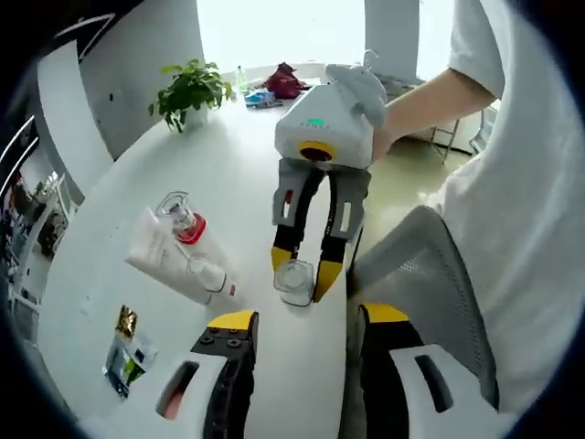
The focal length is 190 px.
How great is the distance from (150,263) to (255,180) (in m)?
0.343

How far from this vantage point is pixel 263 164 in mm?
495

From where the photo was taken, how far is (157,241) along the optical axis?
6.05 inches

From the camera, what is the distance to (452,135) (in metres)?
1.561

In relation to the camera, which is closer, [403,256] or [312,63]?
[403,256]

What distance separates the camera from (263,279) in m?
0.292

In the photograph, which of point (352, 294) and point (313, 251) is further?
point (313, 251)

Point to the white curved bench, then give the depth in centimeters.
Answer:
(228, 173), 48.0 centimeters

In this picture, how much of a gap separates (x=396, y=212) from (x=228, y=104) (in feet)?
4.618

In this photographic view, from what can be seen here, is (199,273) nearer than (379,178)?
Yes

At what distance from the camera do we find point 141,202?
43.8cm

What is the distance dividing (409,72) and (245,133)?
204.3cm

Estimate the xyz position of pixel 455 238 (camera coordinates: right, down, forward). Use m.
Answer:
(0.159, 0.019, 0.144)

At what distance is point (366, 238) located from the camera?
1258mm

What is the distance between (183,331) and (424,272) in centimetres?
35.1

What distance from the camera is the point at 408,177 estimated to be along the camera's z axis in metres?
1.619

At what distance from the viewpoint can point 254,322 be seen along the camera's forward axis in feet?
0.308

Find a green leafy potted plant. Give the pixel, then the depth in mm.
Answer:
(190, 90), 574 mm

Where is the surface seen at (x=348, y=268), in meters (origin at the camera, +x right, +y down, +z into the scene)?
(0.084, 0.080, 0.299)
